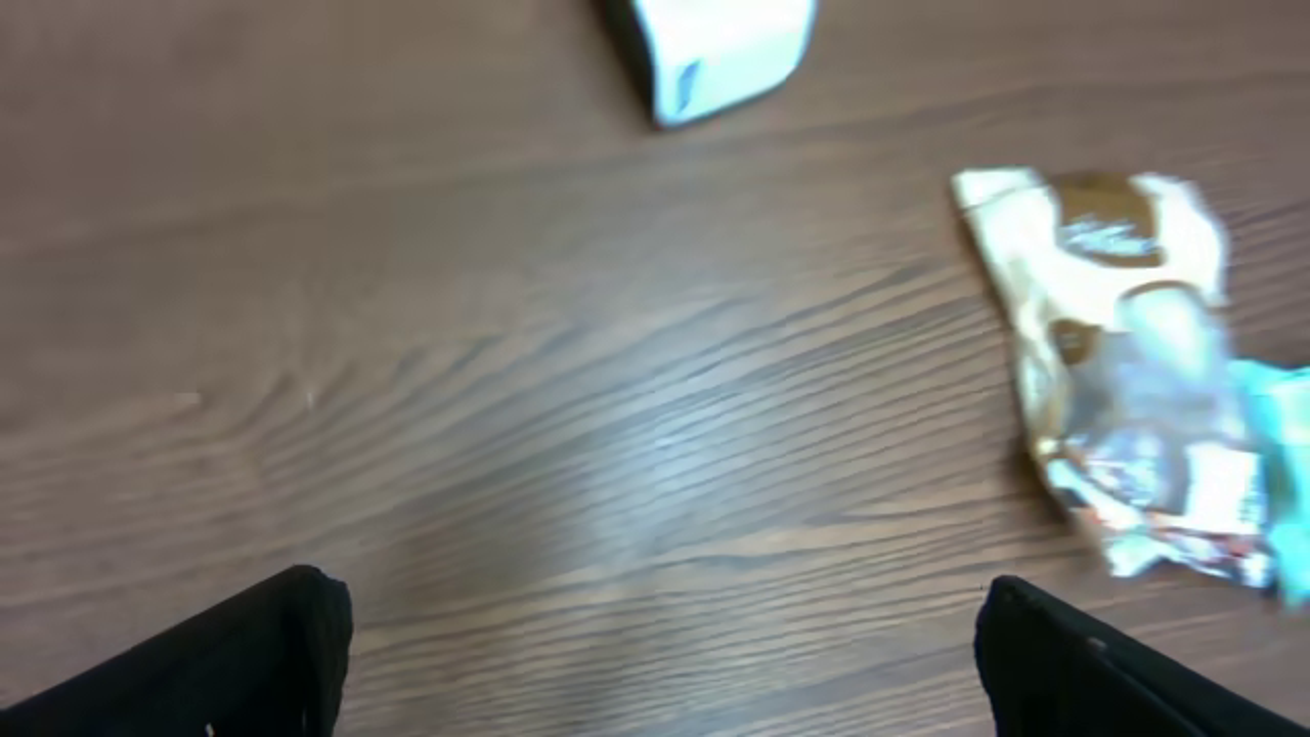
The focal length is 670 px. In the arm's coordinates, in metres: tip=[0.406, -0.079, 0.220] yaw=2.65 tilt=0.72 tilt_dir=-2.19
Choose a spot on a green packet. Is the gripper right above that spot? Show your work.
Green packet: at (1276, 387)
Spot straight below the gripper: (599, 560)
Error right in the image ≈ 0.343 m
Error up in the image ≈ 0.088 m
Image right, in the arm's axes = (cos(yaw), sin(yaw)) = (cos(2.65), sin(2.65)) = (-0.882, 0.472)
Image up, in the arm's axes = (-sin(yaw), cos(yaw)) = (-0.472, -0.882)
Move = error right · image right + error up · image up = 0.343 · (-0.882, 0.472) + 0.088 · (-0.472, -0.882) = (-0.344, 0.084) m
Target = tip + move = (0.406, -0.079) + (-0.344, 0.084) = (0.062, 0.005) m
Length of the move = √((-0.344)² + 0.084²) = 0.354 m
Lined up (within 0.02 m)? 0.354 ≥ 0.02, so no
